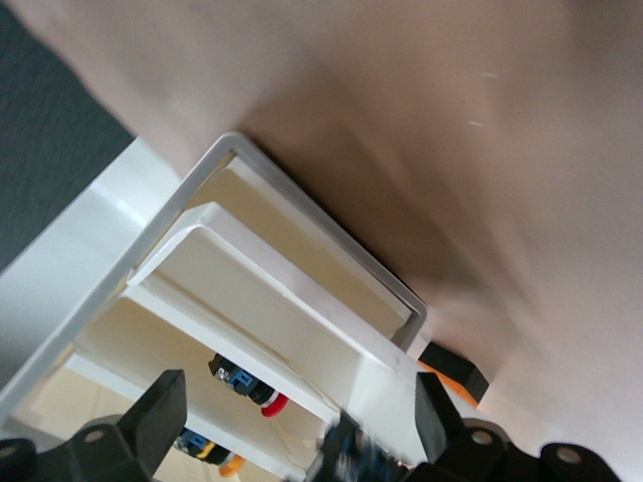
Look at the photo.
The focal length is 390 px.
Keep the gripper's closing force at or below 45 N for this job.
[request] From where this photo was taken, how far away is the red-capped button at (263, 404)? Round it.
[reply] 37 centimeters
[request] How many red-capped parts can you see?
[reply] You can see one red-capped part.
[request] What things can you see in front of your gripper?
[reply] A pale tiered tray or drawer unit, small capped button-like parts, a black-and-orange object
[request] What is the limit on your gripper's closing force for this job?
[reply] 45 N
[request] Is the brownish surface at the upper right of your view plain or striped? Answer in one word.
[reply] Plain
